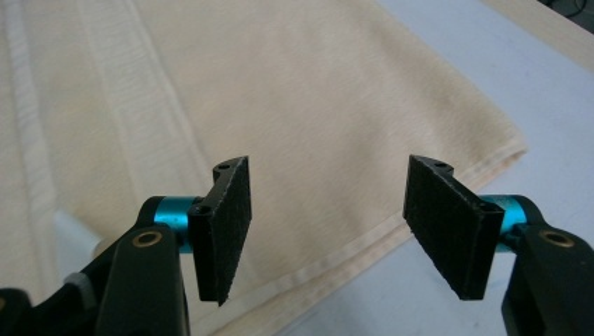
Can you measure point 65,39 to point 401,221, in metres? 0.289 m.
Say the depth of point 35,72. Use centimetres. 22.7 cm.
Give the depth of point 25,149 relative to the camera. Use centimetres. 19.4 cm.
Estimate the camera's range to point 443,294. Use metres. 0.153 m.
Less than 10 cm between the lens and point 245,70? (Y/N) N.
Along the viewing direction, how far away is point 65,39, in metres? 0.244 m.
